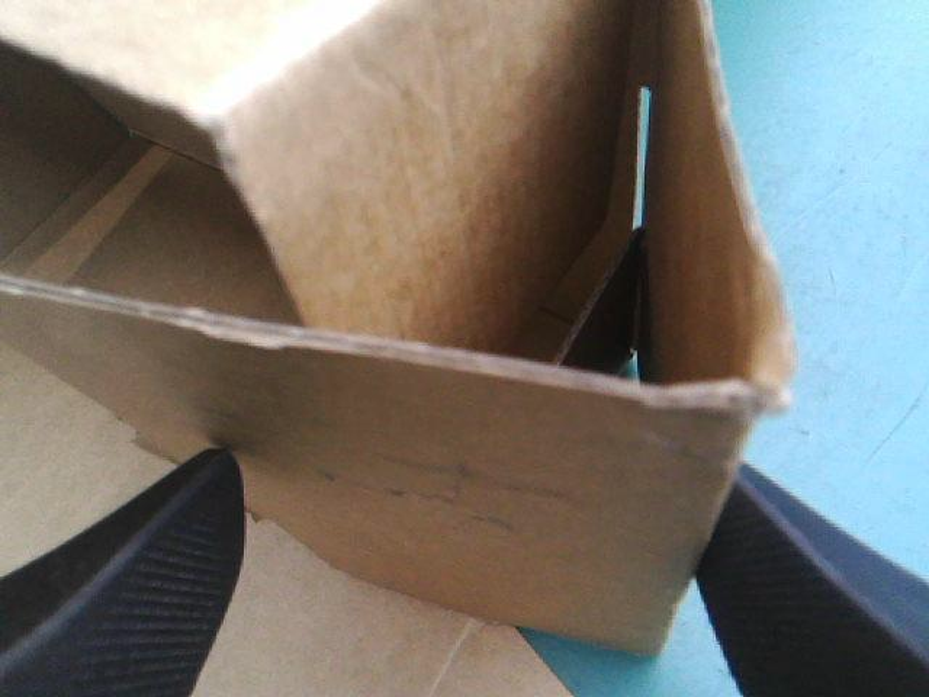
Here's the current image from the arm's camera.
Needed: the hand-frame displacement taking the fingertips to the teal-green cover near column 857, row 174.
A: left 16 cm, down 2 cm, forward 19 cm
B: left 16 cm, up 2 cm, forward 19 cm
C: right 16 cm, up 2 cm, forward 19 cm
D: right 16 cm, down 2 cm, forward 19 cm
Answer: C
